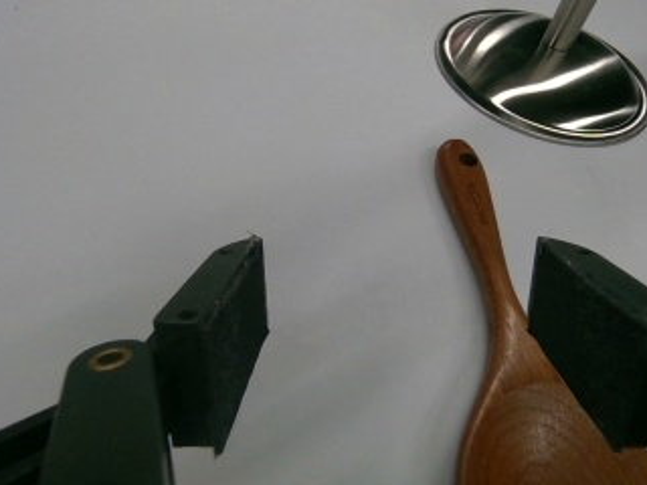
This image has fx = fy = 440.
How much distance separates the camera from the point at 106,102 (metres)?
~0.234 m
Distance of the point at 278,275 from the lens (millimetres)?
~181 mm
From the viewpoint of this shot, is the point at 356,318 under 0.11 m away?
No
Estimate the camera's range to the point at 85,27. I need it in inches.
~10.7 in
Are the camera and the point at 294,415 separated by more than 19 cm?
No
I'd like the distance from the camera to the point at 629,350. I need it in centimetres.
~6.7 cm
